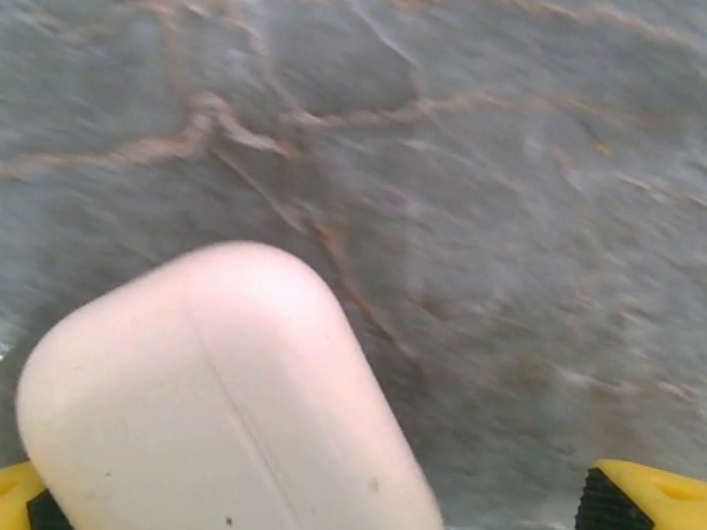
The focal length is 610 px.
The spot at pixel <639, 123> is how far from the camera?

Measured from the camera, the spot at pixel <639, 123> is 8.8cm away.

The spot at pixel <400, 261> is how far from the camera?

Measured from the camera, the spot at pixel <400, 261> is 8.9cm away.

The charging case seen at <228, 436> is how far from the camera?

Measured from the camera, the charging case seen at <228, 436> is 7.0cm away.

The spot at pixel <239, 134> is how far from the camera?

Measured from the camera, the spot at pixel <239, 134> is 8.4cm away.

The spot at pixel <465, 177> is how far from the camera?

Measured from the camera, the spot at pixel <465, 177> is 8.7cm away.

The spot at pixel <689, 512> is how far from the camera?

Measured from the camera, the spot at pixel <689, 512> is 7.3cm away.

